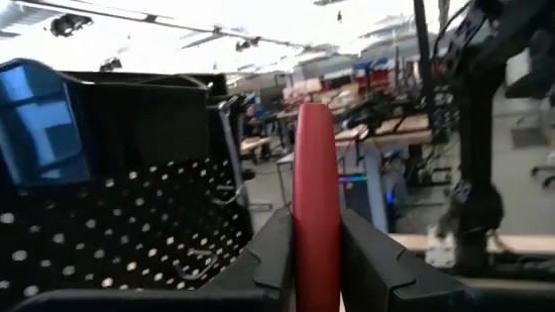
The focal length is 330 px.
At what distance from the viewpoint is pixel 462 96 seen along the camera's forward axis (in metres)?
0.51

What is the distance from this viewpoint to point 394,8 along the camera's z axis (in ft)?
15.11

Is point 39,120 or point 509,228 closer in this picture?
point 39,120

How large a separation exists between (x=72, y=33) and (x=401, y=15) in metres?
4.32

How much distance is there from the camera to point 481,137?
1.700ft

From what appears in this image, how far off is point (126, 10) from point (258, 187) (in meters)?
2.66

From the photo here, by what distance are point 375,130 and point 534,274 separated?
1702 mm

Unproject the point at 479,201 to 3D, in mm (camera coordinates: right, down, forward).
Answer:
(346, 78, 542)

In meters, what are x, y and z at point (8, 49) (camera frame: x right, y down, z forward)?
(-3.056, -1.203, 3.834)

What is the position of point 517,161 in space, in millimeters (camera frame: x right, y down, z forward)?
(2636, 54, 3474)

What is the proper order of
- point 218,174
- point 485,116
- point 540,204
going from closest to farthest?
point 218,174 < point 485,116 < point 540,204

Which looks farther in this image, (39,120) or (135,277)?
(135,277)

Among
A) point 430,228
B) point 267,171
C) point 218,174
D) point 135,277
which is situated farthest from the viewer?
point 267,171

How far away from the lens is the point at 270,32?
5043mm

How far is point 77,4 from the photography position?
341.9cm

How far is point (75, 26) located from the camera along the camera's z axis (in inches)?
160.72

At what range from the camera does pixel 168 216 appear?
0.34 metres

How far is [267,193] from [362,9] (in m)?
2.96

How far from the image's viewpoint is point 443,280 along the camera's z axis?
0.195ft

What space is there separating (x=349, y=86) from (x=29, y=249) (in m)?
5.21

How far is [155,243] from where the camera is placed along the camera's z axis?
1.060ft

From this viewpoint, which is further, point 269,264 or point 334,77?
point 334,77

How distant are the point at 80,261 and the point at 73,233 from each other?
0.075 ft
